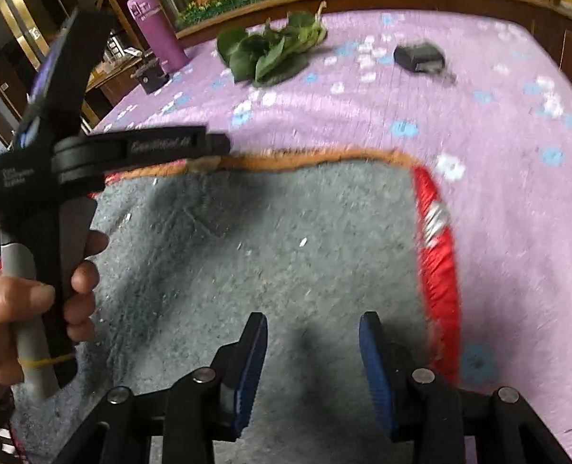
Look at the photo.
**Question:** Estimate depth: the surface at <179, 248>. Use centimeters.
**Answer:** 21.4 centimeters

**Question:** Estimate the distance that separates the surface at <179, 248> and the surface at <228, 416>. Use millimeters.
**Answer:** 166 millimeters

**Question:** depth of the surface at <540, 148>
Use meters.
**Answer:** 0.160 meters

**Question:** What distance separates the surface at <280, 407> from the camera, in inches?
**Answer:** 5.0 inches

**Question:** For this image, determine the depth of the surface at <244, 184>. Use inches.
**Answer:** 9.0 inches

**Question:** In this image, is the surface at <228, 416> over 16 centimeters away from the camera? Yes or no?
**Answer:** no

